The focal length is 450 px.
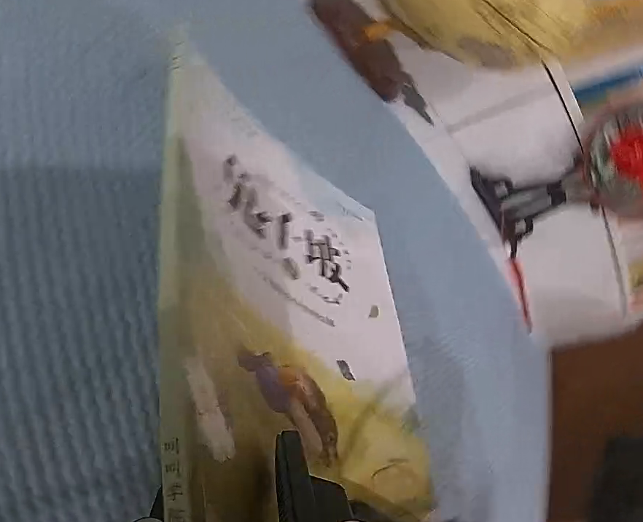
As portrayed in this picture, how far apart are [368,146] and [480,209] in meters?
0.313

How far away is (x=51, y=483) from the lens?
0.104 meters

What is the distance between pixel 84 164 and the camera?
148 mm

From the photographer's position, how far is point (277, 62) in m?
0.277

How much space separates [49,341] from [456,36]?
0.359 m

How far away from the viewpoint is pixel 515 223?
0.638 meters

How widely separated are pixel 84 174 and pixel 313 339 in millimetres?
105

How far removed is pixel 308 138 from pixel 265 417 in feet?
0.619

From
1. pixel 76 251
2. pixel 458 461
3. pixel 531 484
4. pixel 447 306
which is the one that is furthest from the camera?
pixel 531 484

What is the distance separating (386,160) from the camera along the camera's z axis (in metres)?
0.357

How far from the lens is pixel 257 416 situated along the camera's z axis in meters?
0.129

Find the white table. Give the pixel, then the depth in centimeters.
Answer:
(532, 149), 57.1 centimeters

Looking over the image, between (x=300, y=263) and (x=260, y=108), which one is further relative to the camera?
(x=260, y=108)

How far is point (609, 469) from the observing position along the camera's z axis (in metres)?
0.128

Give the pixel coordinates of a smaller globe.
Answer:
(641, 164)

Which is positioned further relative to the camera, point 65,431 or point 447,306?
point 447,306

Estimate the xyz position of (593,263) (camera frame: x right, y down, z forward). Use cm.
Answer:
(46.8, -1.5, 66.8)

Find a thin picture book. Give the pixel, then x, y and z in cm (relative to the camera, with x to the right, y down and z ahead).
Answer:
(292, 250), at (-1.1, -0.4, 17.8)

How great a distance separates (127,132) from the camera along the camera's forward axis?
0.167 metres

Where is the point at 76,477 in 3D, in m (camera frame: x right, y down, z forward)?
(-0.074, 0.065, 0.110)
